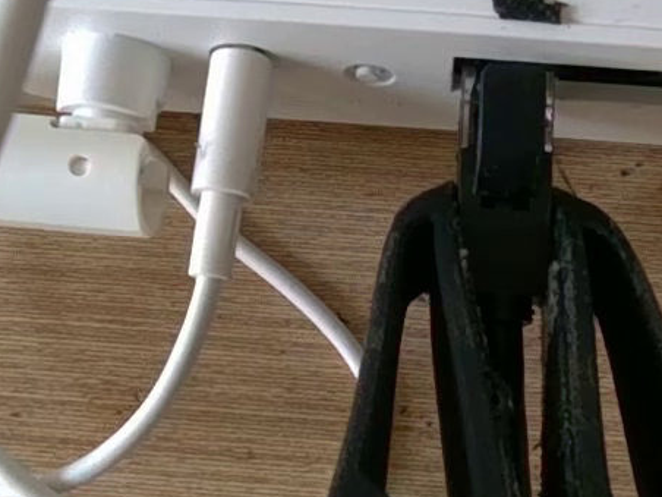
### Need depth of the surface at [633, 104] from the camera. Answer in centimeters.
13.5 cm

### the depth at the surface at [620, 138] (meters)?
0.151 m

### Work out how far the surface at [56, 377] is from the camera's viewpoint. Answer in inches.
6.4 in

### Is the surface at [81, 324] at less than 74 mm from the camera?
No

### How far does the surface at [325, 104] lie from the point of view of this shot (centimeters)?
15.2 cm

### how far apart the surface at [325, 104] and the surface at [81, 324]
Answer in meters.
0.055 m

